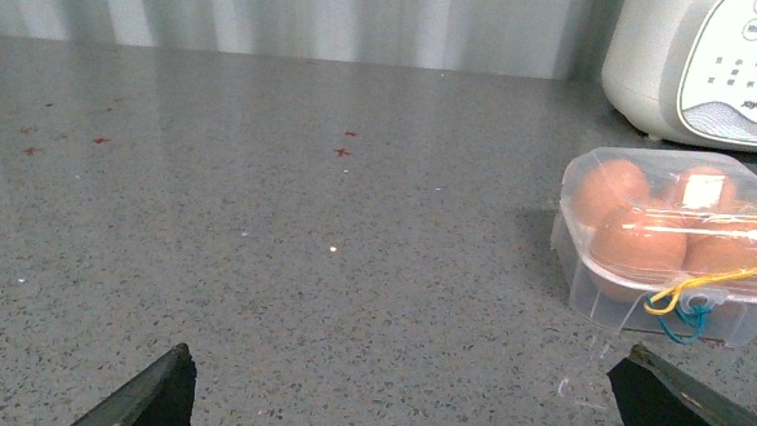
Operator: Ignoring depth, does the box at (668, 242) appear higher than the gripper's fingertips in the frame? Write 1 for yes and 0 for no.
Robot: 1
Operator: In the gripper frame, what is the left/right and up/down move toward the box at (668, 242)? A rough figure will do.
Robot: right by 6 in / down by 2 in
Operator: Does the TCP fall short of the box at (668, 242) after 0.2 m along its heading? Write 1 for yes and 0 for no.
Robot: 0
